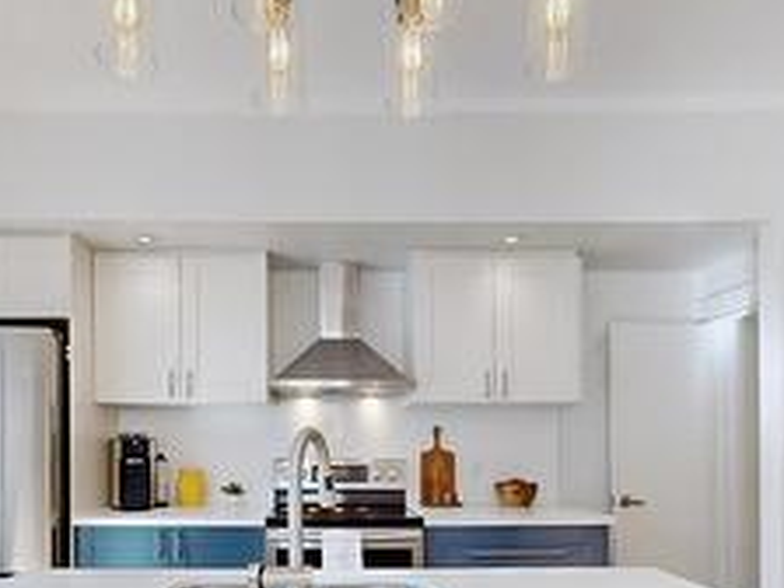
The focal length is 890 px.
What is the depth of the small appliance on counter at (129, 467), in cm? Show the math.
Edges: (132, 432), (132, 512)
Real size ~ 38.8 cm
Size in the image = 512 - 432 = 80 px
Depth = focal length * real size / size in the image = 890 * 38.8 / 80 = 431.6 cm
